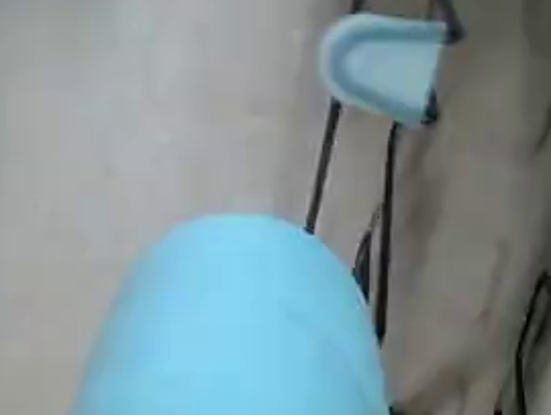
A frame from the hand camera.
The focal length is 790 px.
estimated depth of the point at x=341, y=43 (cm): 16.3
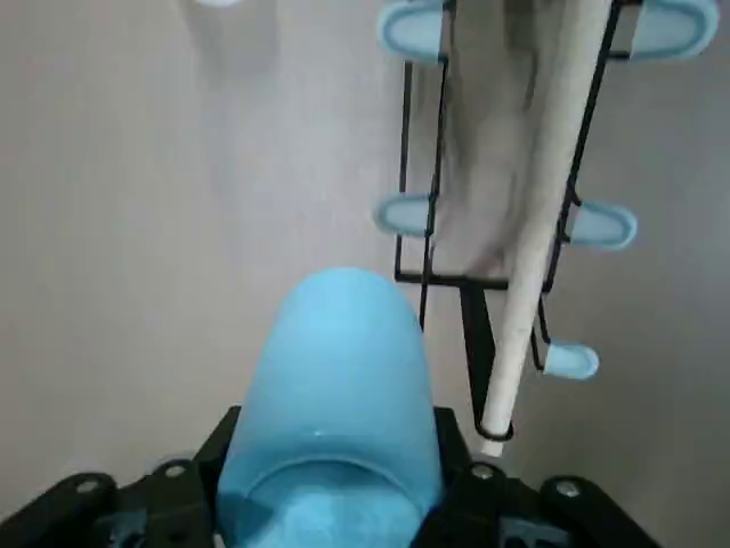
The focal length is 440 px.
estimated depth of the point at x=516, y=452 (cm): 47.2
